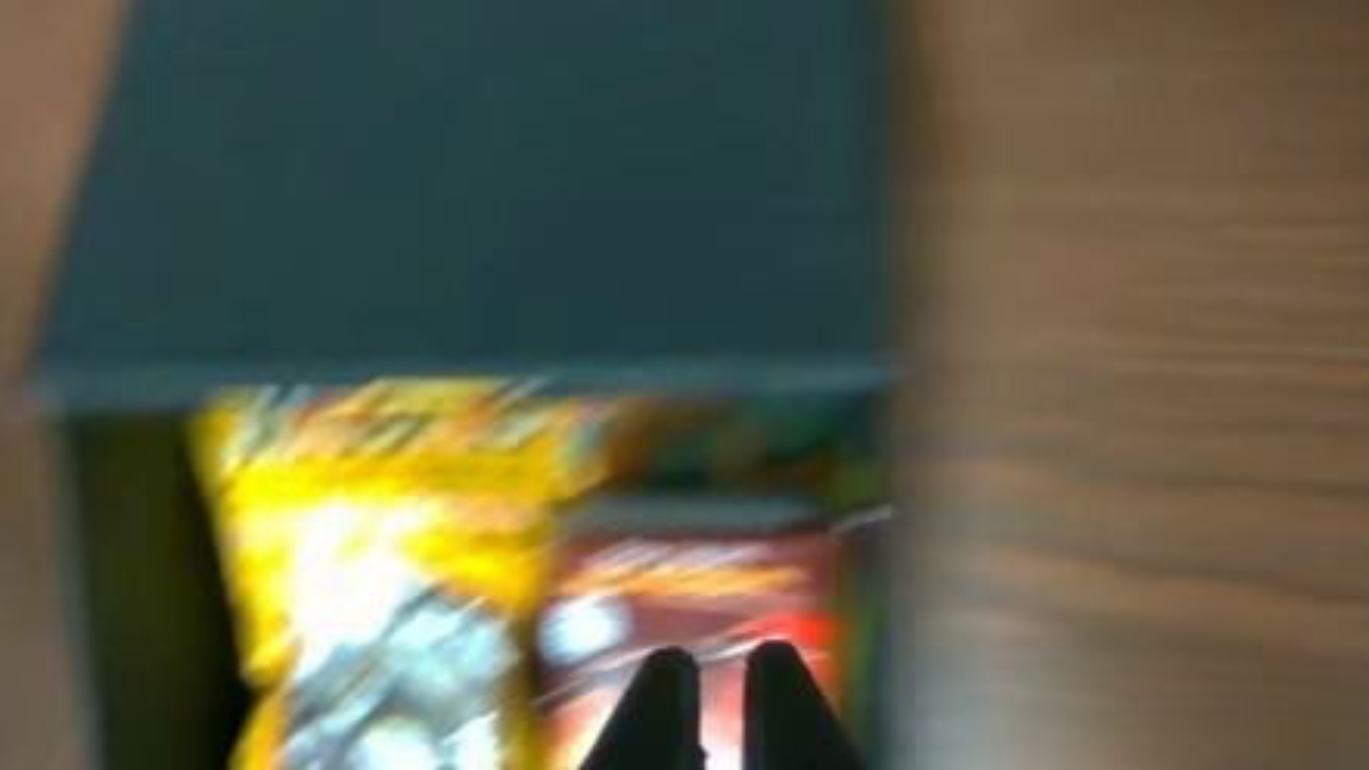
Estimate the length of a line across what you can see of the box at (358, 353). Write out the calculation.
True span ≈ 19.8 cm
Opposite edges: (31, 365), (888, 335)
Span in pixels = √((888 - 31)² + (365 - 335)²) = 858 px
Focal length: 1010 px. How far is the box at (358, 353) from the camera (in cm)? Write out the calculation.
Distance from the camera = focal length × true span / span in pixels = 1010 × 19.8 / 858 = 23.3 cm
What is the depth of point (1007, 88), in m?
0.271
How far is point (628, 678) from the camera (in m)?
0.213
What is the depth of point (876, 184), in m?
0.221
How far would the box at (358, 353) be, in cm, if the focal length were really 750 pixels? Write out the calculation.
Distance from the camera = focal length × true span / span in pixels = 750 × 19.8 / 858 = 17.3 cm
